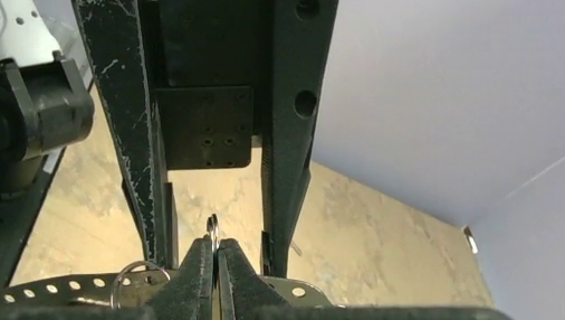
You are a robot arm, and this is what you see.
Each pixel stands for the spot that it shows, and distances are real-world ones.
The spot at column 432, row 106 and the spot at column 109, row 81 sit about 69.6 centimeters from each other.
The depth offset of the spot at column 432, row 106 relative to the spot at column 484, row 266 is -13.2 centimeters.
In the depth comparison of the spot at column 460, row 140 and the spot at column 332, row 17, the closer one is the spot at column 332, row 17.
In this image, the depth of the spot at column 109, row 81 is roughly 15.9 centimeters.
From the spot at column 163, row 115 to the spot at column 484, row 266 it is 87.1 centimeters.
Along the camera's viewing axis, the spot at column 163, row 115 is 17.5 centimeters out.
